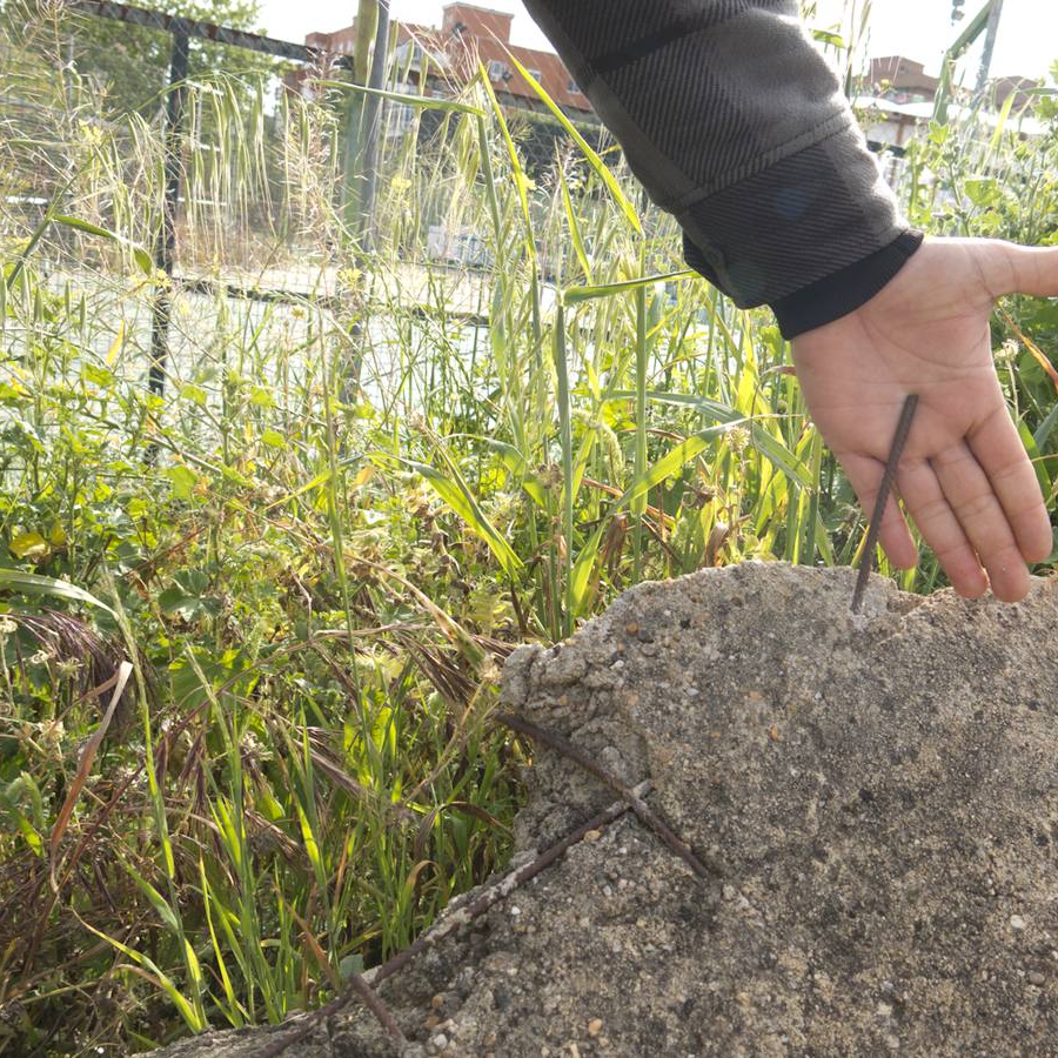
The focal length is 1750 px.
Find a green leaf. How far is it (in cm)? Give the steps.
Pixel: (582, 147)
Endpoints: (507, 49), (641, 233)
Apparent span = √((641 − 507)² + (233 − 49)²) = 228 px
Real span ≈ 13.8 cm
Distance from the camera = focal length × real span / apparent span = 1750 × 13.8 / 228 = 105.9 cm
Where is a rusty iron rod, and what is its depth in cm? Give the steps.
Pixel: (884, 501)
Endpoints: (852, 610), (912, 393)
Apparent span = √((912 − 852)² + (610 − 393)²) = 225 px
Real span ≈ 11.8 cm
Distance from the camera = focal length × real span / apparent span = 1750 × 11.8 / 225 = 91.8 cm
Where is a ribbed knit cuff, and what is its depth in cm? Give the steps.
Pixel: (844, 288)
Endpoints: (779, 327), (922, 236)
Apparent span = √((922 − 779)² + (327 − 236)²) = 169 px
Real span ≈ 8.6 cm
Distance from the camera = focal length × real span / apparent span = 1750 × 8.6 / 169 = 89.1 cm
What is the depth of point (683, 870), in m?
0.833
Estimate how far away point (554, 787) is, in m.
0.883
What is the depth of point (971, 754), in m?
0.874
